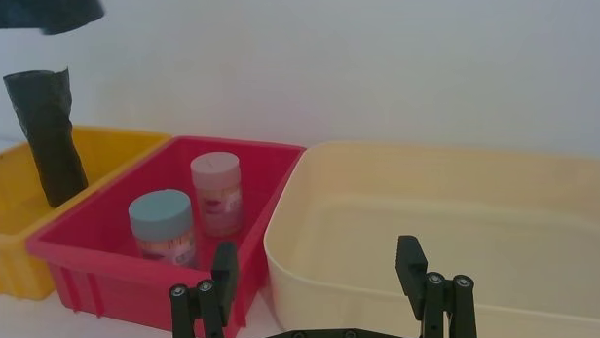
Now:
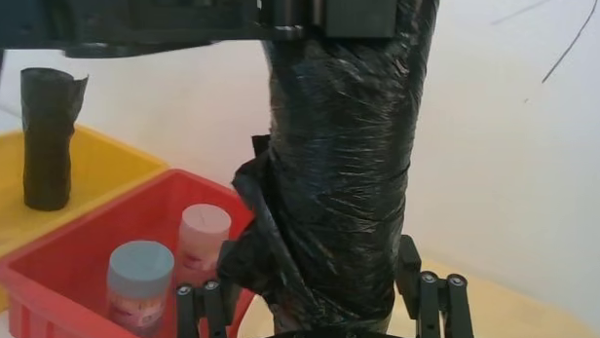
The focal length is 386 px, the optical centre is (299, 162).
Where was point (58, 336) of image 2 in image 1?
[104, 291]
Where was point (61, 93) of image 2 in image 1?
[46, 87]
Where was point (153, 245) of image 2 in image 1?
[167, 192]
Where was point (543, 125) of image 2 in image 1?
out of view
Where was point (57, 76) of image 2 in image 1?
[38, 73]
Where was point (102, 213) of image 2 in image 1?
[116, 184]
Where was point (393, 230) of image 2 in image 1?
moved
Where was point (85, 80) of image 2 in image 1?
[65, 72]
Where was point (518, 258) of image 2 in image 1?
[536, 124]
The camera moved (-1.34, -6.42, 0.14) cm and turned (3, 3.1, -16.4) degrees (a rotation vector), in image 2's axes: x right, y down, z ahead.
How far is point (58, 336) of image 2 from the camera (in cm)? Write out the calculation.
Same point in image 1: (104, 291)
Lens distortion: small
With the camera's turn undone = (104, 291) rotated by (-3, -3.1, 16.4) degrees = (41, 251)
Disparity in y = 251 - 336 = -85 px
Pixels from centre = 251 - 162 = 89 px
Depth = (focal length · move down - pixels from centre · move ahead) / disparity = (386 · (-6.42) - 89 · 0.14) / (-85) = (-2478.12 - 12.46) / (-85) = -2490.58 / (-85) = 29.3 cm
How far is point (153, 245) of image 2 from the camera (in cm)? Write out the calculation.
Same point in image 1: (167, 192)
Lens distortion: small
With the camera's turn undone = (167, 192) rotated by (-3, -3.1, 16.4) degrees = (137, 170)
Disparity in y = 170 - 245 = -75 px
Pixels from centre = 170 - 162 = 8 px
Depth = (focal length · move down - pixels from centre · move ahead) / disparity = (386 · (-6.42) - 8 · 0.14) / (-75) = (-2478.12 - 1.12) / (-75) = -2479.24 / (-75) = 33.1 cm
